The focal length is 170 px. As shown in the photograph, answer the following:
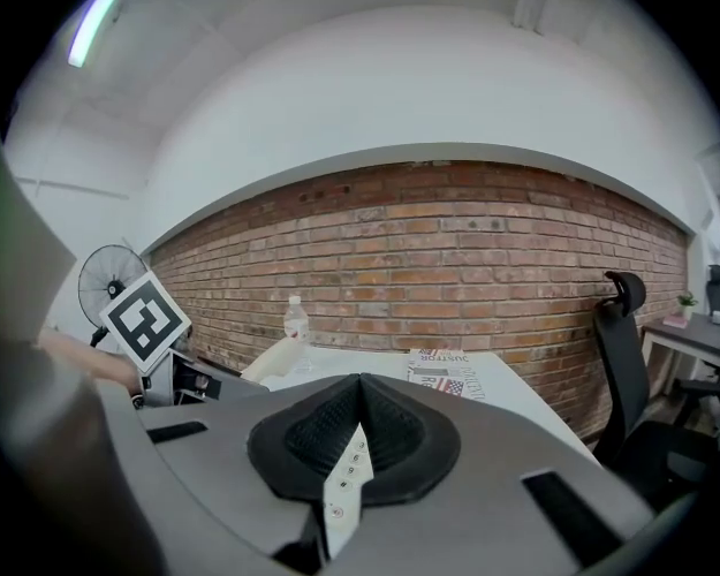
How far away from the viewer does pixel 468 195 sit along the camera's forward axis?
1.698ft

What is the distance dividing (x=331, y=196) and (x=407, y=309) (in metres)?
0.528

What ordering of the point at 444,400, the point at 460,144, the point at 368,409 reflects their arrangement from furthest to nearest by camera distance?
the point at 460,144, the point at 368,409, the point at 444,400

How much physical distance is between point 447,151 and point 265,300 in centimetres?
93.4

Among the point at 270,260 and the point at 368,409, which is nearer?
the point at 368,409

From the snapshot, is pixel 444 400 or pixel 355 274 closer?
pixel 444 400

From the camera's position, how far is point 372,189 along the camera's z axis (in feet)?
1.985

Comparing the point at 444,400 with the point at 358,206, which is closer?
the point at 444,400

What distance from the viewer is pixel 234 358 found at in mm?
852

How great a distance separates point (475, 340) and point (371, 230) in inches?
21.26

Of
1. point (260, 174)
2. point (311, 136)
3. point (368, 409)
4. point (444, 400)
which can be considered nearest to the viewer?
point (444, 400)

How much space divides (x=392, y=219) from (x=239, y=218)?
80.2 centimetres

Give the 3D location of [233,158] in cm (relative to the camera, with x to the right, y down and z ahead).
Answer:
(-59.3, -60.9, 59.5)

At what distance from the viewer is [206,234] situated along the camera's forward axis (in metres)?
0.881

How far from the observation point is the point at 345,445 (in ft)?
0.274

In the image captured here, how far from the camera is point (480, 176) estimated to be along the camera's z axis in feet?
1.635

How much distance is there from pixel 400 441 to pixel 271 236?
85.1 cm

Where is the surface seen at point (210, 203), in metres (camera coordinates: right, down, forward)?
(-0.747, -0.424, 0.658)

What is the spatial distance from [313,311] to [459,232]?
62.0 centimetres

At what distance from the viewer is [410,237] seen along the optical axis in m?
0.580

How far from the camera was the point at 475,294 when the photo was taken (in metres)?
0.530

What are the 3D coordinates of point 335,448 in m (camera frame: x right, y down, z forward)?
(-0.013, 0.089, 0.075)

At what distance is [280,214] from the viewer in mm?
715
